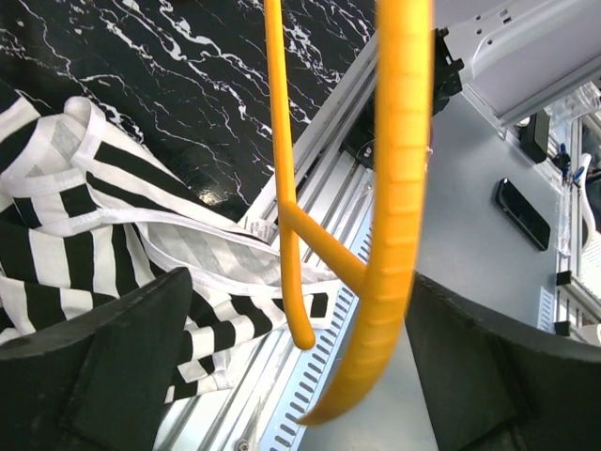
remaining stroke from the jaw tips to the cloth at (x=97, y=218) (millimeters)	95
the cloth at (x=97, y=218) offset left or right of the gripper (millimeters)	149 to the left
